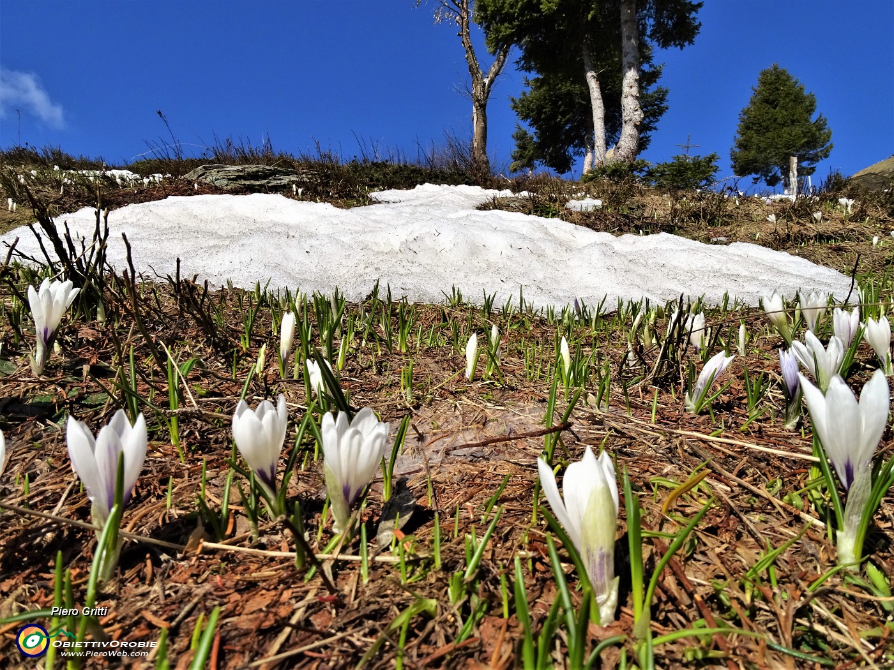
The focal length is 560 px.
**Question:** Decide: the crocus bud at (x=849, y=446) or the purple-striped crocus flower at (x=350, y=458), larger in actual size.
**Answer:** crocus bud

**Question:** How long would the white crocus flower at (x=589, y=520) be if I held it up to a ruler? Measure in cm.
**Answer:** 7.4

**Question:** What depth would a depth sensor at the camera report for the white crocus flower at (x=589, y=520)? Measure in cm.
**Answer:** 25.0

